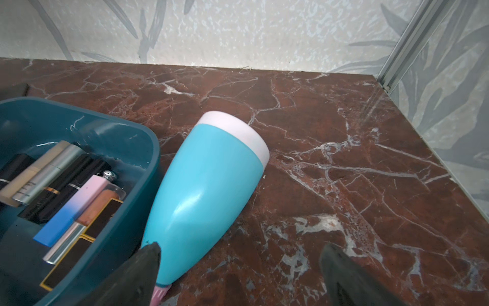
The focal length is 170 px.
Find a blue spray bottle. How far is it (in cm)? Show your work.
Position in the image: (209, 183)
Edges: (158, 190), (226, 231)
Span in the image = √((226 − 158)² + (231 − 190)²) = 79 px
Physical span ≈ 6.6 cm
Depth = focal length × physical span / span in the image = 170 × 6.6 / 79 = 14.2 cm
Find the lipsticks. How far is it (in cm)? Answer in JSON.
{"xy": [63, 196], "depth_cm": 18.5}
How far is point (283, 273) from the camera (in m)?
0.161
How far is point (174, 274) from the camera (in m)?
0.134
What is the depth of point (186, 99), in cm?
33.0
